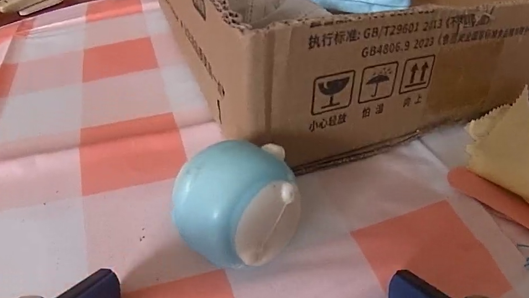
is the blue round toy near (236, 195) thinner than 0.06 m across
Yes.
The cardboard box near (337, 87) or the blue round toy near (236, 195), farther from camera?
cardboard box
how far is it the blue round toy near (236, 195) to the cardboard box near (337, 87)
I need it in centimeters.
7.0
